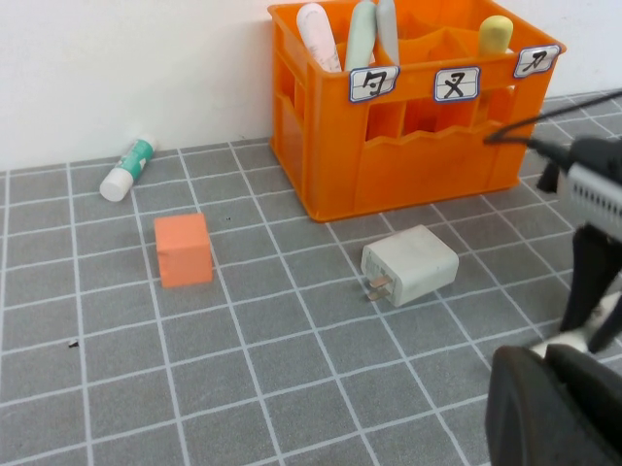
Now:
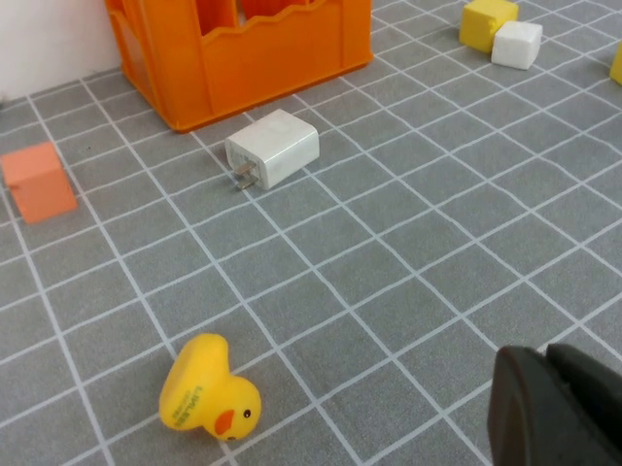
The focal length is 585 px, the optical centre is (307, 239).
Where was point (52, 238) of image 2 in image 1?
[184, 308]
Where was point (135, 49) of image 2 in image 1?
[294, 134]
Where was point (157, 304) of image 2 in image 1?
[275, 410]
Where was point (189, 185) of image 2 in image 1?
[319, 282]
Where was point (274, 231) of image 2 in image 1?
[399, 356]
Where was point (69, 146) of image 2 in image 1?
[211, 212]
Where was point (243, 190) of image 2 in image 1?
[372, 302]
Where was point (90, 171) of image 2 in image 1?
[228, 244]
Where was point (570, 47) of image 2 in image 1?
out of view
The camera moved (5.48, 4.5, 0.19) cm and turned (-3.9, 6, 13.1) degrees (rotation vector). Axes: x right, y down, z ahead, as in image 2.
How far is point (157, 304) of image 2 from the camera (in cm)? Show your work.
Same point in image 1: (275, 410)
Lens distortion: small
Corrected for the turn = (275, 410) rotated by (3.9, -6, -13.1) degrees = (250, 379)
Parallax in x = 250 − 157 = 93 px
Pixels from centre = 250 − 307 = -57 px
Depth = (focal length × move right − pixels from centre × move ahead) ÷ parallax = (585 × 5.48 − (-57) × 0.19) ÷ 93 = (3205.8 − (-10.83)) ÷ 93 = 3216.63 ÷ 93 = 34.6 cm
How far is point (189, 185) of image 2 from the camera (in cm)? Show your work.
Same point in image 1: (319, 282)
Lens distortion: small
Corrected for the turn = (319, 282) rotated by (3.9, -6, -13.1) degrees = (263, 246)
Parallax in x = 263 − 189 = 74 px
Pixels from centre = 263 − 307 = -44 px
Depth = (focal length × move right − pixels from centre × move ahead) ÷ parallax = (585 × 5.48 − (-44) × 0.19) ÷ 74 = (3205.8 − (-8.36)) ÷ 74 = 3214.16 ÷ 74 = 43.4 cm
